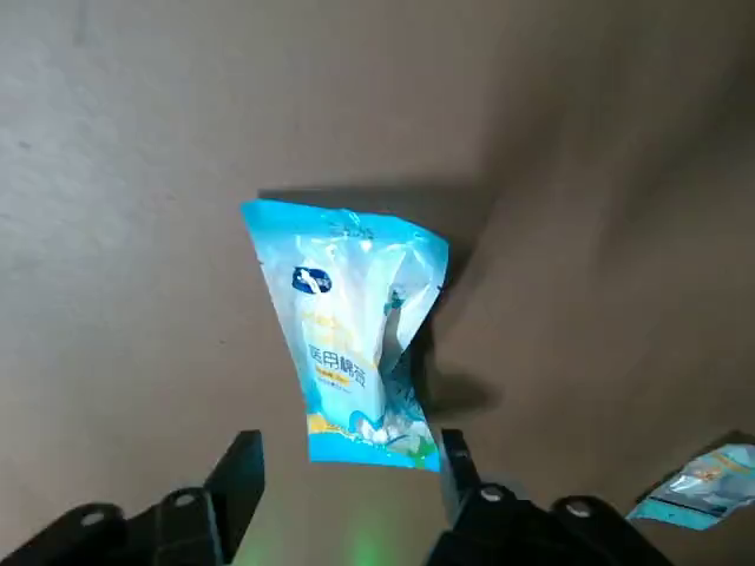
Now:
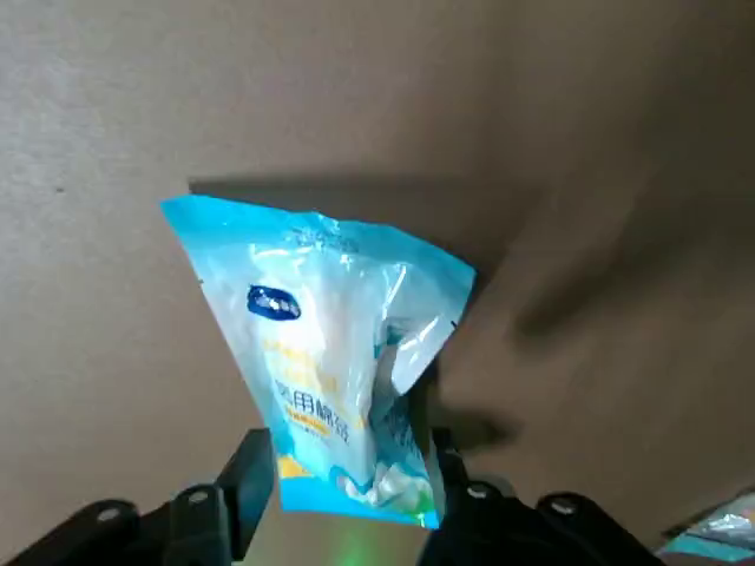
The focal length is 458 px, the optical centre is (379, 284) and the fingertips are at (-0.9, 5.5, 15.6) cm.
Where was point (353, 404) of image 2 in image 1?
[368, 353]
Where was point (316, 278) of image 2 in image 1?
[343, 260]
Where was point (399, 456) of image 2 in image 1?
[404, 406]
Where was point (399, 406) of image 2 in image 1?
[403, 365]
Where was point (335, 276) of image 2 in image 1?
[356, 257]
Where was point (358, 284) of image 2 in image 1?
[372, 262]
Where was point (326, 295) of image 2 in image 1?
[349, 272]
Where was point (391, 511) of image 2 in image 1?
[397, 451]
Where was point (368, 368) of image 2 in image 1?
[379, 324]
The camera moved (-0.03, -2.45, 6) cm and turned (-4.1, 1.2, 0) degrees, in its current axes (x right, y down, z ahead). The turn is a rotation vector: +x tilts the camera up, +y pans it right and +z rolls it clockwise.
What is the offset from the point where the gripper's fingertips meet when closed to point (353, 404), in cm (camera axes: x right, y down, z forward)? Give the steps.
In image 1: (368, 353)
Lens distortion: small
Without the rotation = (368, 353) rotated by (4.1, -1.2, 0) degrees = (359, 320)
Shift in y = 320 - 404 = -84 px
Pixels from centre = 320 - 284 = 36 px
Depth = (focal length · move down - pixels from centre · move ahead) / shift = (458 · (-2.45) - 36 · 6) / (-84) = (-1122.1 - 216) / (-84) = -1338.1 / (-84) = 15.9 cm
Right of the camera = (x - centre x) · depth / focal length = (353 - 379) · 15.9 / 458 = -0.9 cm
Down from the camera = (y - centre y) · depth / focal length = (404 - 284) · 15.9 / 458 = 4.2 cm
From the fingertips = (right, down, depth) - fingertips = (-0.9, 4.2, 15.9) - (-0.9, 5.5, 15.6) = (0.0, -1.3, 0.3) cm
Between the fingers? maybe
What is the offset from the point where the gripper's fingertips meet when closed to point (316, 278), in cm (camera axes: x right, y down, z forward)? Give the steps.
In image 1: (343, 260)
Lens distortion: small
Without the rotation = (343, 260) rotated by (4.1, -1.2, 0) degrees = (333, 227)
Shift in y = 227 - 278 = -51 px
Pixels from centre = 227 - 284 = -57 px
Depth = (focal length · move down - pixels from centre · move ahead) / shift = (458 · (-2.45) - (-57) · 6) / (-51) = (-1122.1 - (-342)) / (-51) = -780.1 / (-51) = 15.3 cm
Right of the camera = (x - centre x) · depth / focal length = (316 - 379) · 15.3 / 458 = -2.1 cm
Down from the camera = (y - centre y) · depth / focal length = (278 - 284) · 15.3 / 458 = -0.2 cm
From the fingertips = (right, down, depth) - fingertips = (-2.1, -0.2, 15.3) - (-0.9, 5.5, 15.6) = (-1.2, -5.7, -0.3) cm
Between the fingers? no
